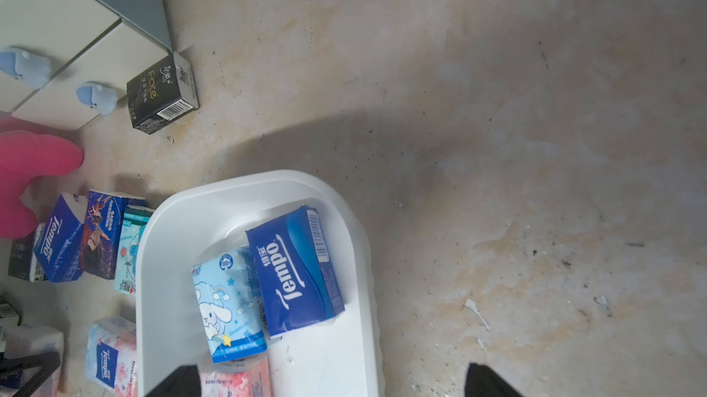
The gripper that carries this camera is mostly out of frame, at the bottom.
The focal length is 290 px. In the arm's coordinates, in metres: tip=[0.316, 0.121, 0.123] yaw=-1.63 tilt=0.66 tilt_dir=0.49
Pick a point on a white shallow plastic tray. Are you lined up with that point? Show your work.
White shallow plastic tray: pixel (324, 360)
Going straight down, the gripper lands at: (362, 337)
Error right in the picture ≈ -0.045 m
Error up in the picture ≈ -0.036 m
Picture right, in the arm's axes = (cos(yaw), sin(yaw)) = (cos(-1.63), sin(-1.63)) = (-0.059, -0.998)
Picture up, in the arm's axes = (-sin(yaw), cos(yaw)) = (0.998, -0.059)
Move = error right * picture right + error up * picture up = -0.045 * (-0.059, -0.998) + (-0.036) * (0.998, -0.059) = (-0.033, 0.047) m
New position = tip + move = (0.316, 0.121) + (-0.033, 0.047) = (0.283, 0.168) m
Distance to move = sqrt((-0.033)^2 + 0.047^2) = 0.057 m
Lined up (within 0.02 m)? 0.057 >= 0.02, so no
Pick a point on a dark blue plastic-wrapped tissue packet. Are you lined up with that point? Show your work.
Dark blue plastic-wrapped tissue packet: pixel (287, 243)
Going straight down, the gripper lands at: (362, 337)
Error right in the picture ≈ -0.055 m
Error up in the picture ≈ 0.045 m
Picture right, in the arm's axes = (cos(yaw), sin(yaw)) = (cos(-1.63), sin(-1.63)) = (-0.059, -0.998)
Picture up, in the arm's axes = (-sin(yaw), cos(yaw)) = (0.998, -0.059)
Move = error right * picture right + error up * picture up = -0.055 * (-0.059, -0.998) + 0.045 * (0.998, -0.059) = (0.048, 0.052) m
New position = tip + move = (0.316, 0.121) + (0.048, 0.052) = (0.364, 0.173) m
Distance to move = sqrt(0.048^2 + 0.052^2) = 0.071 m
Lined up (within 0.02 m)? 0.071 >= 0.02, so no
